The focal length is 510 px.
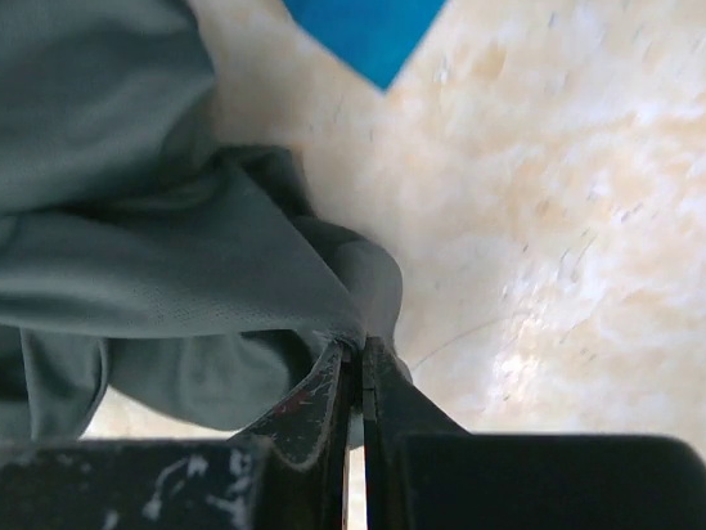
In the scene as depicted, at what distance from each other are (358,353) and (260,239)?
0.070 meters

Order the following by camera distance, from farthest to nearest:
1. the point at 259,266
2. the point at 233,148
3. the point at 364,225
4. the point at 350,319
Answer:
1. the point at 364,225
2. the point at 233,148
3. the point at 259,266
4. the point at 350,319

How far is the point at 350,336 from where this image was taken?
13.7 cm

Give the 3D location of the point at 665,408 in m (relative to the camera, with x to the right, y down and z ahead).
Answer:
(0.168, 0.077, 0.259)

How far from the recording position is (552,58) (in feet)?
0.856

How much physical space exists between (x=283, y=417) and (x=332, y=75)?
0.226 m

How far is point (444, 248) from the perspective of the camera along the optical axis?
0.886 ft

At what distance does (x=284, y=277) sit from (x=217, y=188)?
0.070 metres

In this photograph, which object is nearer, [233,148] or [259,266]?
[259,266]

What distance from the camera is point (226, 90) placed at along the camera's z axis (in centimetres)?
28.1

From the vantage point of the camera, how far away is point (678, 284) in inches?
10.10

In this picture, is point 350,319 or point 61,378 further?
point 61,378

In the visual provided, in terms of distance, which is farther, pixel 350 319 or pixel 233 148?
pixel 233 148

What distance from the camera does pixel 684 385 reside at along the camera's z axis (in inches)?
10.13

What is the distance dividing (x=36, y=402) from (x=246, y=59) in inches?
7.69

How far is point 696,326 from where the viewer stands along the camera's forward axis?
25.6cm

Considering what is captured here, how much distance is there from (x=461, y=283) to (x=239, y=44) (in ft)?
0.581

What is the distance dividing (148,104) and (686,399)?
29.2 centimetres

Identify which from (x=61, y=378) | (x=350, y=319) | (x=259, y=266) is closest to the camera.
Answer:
(x=350, y=319)

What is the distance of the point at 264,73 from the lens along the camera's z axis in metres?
0.279

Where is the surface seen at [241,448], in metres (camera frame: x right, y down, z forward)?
(-0.008, 0.012, 0.034)

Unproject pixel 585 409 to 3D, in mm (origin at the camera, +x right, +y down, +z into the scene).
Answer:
(126, 78, 264)

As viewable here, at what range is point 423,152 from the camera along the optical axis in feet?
0.886
